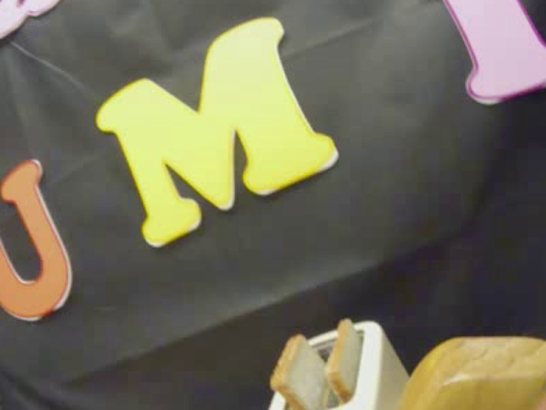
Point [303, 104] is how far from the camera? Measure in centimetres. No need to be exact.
68cm
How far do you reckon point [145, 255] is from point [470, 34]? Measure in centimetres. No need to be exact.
66cm
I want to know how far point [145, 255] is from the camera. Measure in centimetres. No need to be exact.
77cm
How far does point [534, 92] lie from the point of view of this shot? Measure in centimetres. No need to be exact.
56cm
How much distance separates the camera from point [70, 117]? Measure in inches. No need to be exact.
30in
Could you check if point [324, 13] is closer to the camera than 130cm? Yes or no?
yes
